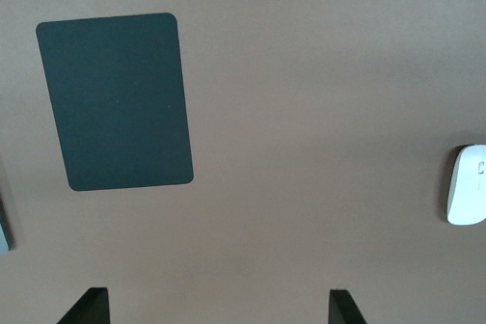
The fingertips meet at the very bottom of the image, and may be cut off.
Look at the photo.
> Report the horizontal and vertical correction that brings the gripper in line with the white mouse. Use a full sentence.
Centering the claw on the white mouse means moving it 310 mm to the right and 21 mm up.
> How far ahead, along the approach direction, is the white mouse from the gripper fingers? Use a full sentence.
Along where the gripper points, the separation between its tips and the white mouse is 315 mm.
